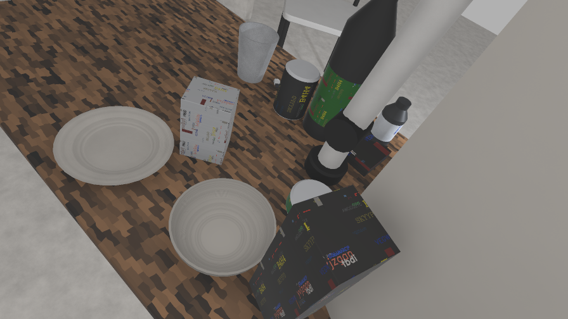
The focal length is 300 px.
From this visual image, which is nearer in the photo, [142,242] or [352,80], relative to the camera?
[142,242]

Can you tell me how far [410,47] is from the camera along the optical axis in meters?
0.357

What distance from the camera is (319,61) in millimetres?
2130

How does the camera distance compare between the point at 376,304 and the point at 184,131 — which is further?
the point at 184,131

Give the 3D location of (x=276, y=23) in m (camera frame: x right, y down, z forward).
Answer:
(-0.062, -1.064, 2.316)

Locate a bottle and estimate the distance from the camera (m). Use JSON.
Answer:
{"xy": [390, 120], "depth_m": 0.630}

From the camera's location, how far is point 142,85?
597 millimetres

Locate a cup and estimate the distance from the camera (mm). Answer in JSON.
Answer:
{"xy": [255, 51], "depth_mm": 626}

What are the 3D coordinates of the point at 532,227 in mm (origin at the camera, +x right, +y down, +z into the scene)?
(151, 41, 180)

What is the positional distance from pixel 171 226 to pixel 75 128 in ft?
0.833

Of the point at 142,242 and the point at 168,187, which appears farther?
the point at 168,187

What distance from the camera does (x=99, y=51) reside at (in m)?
0.625

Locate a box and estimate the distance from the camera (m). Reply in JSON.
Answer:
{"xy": [319, 254], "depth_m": 0.235}

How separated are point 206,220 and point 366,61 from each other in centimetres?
36.2

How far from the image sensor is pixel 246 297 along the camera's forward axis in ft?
1.304

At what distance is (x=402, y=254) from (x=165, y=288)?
0.291m

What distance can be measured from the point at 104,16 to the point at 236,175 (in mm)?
542

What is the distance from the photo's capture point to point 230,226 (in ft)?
1.481

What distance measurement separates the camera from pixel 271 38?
672 mm

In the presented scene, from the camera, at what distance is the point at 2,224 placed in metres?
0.932

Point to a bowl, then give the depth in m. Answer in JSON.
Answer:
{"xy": [222, 226], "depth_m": 0.447}
